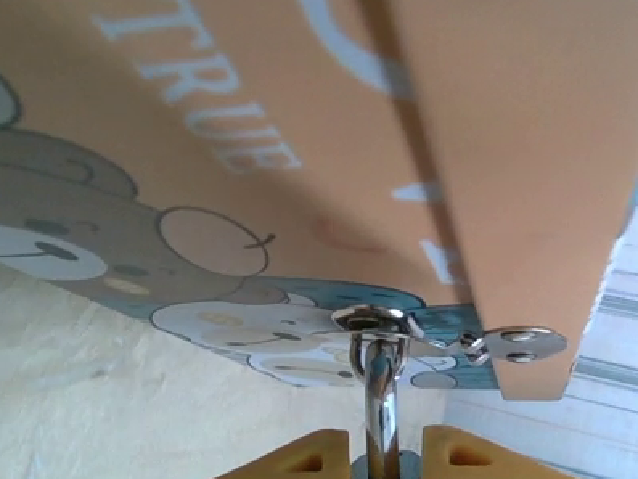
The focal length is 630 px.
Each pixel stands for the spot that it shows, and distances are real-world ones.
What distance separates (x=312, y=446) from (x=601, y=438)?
636mm

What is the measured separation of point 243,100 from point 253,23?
0.010m

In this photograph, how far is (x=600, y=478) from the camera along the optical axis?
2.032ft

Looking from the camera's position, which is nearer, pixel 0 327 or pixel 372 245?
pixel 372 245

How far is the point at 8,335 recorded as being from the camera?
4.89 inches

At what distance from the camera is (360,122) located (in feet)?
0.203

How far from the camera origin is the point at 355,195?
74mm

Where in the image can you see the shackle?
(380, 410)

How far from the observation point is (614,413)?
0.620m

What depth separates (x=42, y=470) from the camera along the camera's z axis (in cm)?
13.9

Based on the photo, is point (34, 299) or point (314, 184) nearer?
point (314, 184)

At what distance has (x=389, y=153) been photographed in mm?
66

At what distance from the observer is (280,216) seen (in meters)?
0.082

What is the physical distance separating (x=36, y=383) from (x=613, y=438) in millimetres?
628

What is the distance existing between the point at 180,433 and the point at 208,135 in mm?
139

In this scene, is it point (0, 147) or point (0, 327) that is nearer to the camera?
point (0, 147)

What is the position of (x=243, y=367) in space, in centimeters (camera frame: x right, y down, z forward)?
(-2.5, 4.2, 21.3)

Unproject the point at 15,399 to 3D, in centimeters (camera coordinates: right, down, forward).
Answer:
(-5.9, 3.1, 12.9)
